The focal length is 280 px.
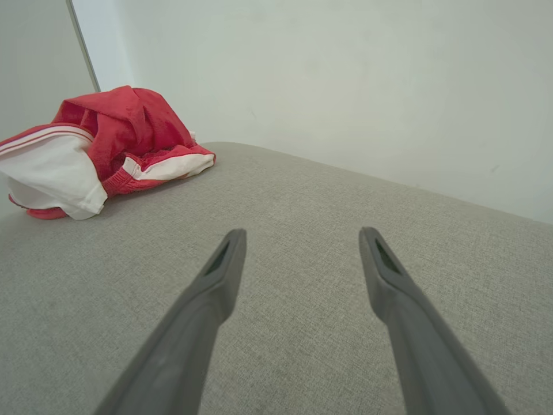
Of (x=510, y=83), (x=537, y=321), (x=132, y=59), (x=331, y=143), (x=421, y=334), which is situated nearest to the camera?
(x=421, y=334)

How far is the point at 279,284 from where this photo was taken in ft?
0.75

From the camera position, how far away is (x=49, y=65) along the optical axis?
0.95 m

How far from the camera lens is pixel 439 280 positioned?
20.9cm

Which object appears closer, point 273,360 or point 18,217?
point 273,360

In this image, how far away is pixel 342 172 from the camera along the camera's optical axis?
16.13 inches

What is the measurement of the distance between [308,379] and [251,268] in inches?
4.27

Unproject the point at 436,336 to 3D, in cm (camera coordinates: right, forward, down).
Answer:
(3.8, 6.1, 3.1)

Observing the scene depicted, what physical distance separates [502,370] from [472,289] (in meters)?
0.07

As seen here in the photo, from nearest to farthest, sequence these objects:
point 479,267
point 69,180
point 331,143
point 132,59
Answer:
point 479,267 → point 69,180 → point 331,143 → point 132,59

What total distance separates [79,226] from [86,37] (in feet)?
3.05

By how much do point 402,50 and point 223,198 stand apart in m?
0.41

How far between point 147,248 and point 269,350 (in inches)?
7.06

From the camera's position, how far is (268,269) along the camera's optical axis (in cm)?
24.4

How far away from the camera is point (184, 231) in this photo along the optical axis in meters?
0.31

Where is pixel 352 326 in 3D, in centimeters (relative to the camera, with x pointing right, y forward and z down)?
(5.2, 18.5, 8.3)

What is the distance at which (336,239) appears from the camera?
0.878ft

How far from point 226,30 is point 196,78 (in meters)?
0.19

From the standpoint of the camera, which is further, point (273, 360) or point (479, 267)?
point (479, 267)

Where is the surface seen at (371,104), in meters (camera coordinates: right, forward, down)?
(0.190, 0.563, -0.207)

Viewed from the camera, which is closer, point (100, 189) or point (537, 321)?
point (537, 321)

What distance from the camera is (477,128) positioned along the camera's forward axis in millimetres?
451

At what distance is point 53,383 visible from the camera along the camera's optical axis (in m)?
0.20
